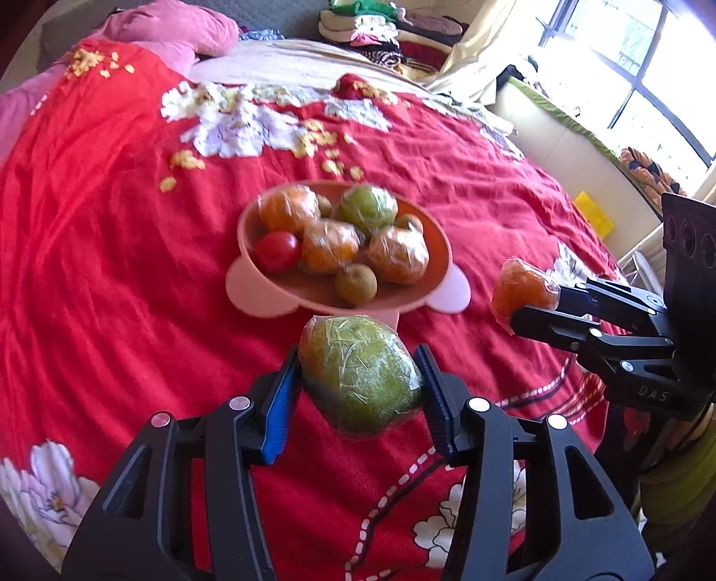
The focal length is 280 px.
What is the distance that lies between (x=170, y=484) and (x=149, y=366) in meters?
0.10

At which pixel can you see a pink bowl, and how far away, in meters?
[277,295], 0.147 meters

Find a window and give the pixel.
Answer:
(635, 66)

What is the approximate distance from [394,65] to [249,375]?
172.6 centimetres

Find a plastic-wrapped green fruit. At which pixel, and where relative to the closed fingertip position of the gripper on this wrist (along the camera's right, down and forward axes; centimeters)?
(360, 372), offset (0.1, -0.6, -4.1)

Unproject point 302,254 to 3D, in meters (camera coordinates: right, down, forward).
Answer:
(-0.035, -0.020, 0.171)

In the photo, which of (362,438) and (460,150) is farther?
(460,150)

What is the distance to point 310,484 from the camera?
0.365ft

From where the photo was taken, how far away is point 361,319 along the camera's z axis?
109 millimetres

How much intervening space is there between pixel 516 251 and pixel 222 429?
0.27 metres

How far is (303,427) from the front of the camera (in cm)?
12.9

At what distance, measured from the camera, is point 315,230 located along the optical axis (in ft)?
0.56

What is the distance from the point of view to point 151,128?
23.8cm

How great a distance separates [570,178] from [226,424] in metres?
1.90

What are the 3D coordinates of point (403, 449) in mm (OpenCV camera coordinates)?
(26, 92, 134)

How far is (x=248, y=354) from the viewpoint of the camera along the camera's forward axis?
141 mm

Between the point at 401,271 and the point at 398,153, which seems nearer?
the point at 401,271

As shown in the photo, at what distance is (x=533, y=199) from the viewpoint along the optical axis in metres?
0.34

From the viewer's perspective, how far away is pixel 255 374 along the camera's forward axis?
13.6 centimetres

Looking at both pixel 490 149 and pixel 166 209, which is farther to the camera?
pixel 490 149
